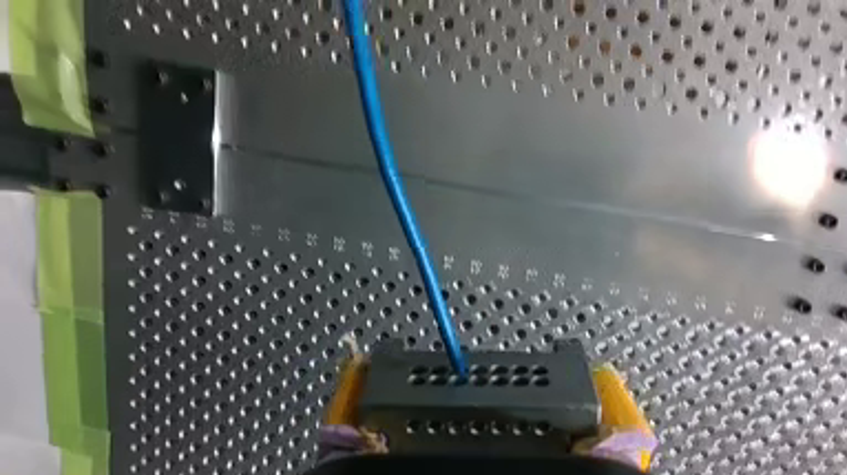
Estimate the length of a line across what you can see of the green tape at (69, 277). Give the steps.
Physical span ≈ 4.9 cm
Edges: (45, 361), (105, 358)
Span in pixels = √((105 − 45)² + (361 − 358)²) = 60 px
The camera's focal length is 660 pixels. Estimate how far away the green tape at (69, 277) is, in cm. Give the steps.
Distance from the camera = focal length × physical span ÷ span in pixels = 660 × 4.9 ÷ 60 = 53.9 cm
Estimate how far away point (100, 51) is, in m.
0.447
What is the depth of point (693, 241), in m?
0.454
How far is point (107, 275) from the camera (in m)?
0.497
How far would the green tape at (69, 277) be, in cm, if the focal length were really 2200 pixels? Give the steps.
Distance from the camera = focal length × physical span ÷ span in pixels = 2200 × 4.9 ÷ 60 = 179.7 cm
